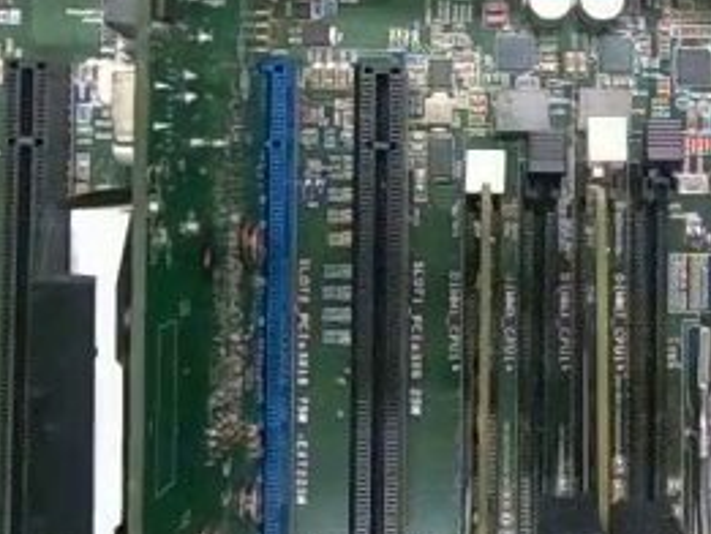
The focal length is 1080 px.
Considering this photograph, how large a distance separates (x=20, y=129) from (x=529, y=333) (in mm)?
98

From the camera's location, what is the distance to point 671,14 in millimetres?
191

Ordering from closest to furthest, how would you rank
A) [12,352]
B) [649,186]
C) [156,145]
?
[156,145] < [649,186] < [12,352]

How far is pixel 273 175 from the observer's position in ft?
0.637

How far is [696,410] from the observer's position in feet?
0.642

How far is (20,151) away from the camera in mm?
201

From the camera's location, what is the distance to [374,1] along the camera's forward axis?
19.7cm

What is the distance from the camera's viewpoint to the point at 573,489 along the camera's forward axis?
19.7 centimetres

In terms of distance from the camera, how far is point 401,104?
7.63 inches

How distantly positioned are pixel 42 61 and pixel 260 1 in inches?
1.67

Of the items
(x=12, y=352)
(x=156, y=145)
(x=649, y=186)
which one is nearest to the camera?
(x=156, y=145)

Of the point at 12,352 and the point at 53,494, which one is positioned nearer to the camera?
the point at 53,494

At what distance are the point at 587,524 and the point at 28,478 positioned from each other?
0.072 metres

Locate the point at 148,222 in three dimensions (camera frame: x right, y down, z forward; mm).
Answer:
(-24, -6, 132)

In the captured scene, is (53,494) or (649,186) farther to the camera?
(649,186)

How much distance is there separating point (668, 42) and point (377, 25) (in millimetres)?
54

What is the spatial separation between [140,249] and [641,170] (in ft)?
0.313

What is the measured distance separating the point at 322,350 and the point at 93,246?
71mm

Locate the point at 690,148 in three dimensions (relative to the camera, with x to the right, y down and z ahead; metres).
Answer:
(0.062, -0.022, 0.193)

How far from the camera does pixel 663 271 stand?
0.192 metres

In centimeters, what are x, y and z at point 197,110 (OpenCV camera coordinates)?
(-2.1, -2.1, 14.8)

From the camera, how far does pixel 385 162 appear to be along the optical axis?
19.4 cm
